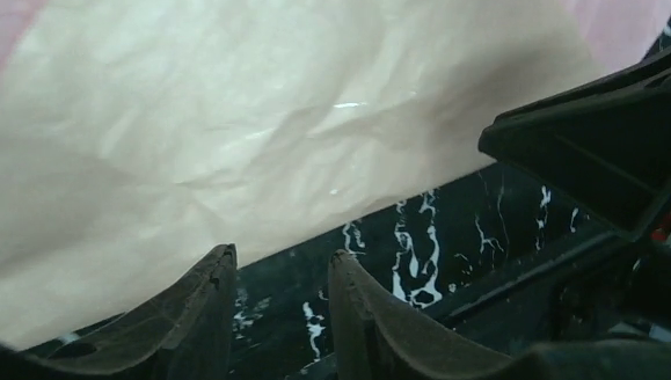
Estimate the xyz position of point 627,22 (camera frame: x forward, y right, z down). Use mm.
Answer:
(380, 209, -120)

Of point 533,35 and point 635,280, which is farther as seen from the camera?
point 635,280

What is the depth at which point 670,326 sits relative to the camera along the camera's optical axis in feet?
1.381

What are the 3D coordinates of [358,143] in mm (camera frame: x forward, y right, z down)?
(270, 12, -25)

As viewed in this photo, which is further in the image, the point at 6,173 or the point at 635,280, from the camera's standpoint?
the point at 635,280

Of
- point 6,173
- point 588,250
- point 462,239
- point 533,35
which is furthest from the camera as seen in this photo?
point 588,250

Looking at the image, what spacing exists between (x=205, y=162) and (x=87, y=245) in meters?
0.069

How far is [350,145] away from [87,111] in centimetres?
13.0

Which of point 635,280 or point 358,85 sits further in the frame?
point 635,280

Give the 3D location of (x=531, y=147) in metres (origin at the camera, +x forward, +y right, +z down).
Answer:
(0.241, 0.090, -0.019)

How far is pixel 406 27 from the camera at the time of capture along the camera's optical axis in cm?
26.7

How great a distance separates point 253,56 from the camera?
22.3cm

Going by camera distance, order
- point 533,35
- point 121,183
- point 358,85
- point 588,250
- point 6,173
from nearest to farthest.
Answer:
point 6,173, point 121,183, point 358,85, point 533,35, point 588,250

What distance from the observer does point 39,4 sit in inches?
7.71

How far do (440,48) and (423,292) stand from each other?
16.3cm

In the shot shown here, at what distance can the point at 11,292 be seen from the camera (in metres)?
0.212

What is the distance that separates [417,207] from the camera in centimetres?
32.8

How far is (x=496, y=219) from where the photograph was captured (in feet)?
1.204

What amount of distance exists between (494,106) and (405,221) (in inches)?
3.54

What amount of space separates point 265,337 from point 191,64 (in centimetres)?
16.4

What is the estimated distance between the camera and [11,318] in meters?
0.211

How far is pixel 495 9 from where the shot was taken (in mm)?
302
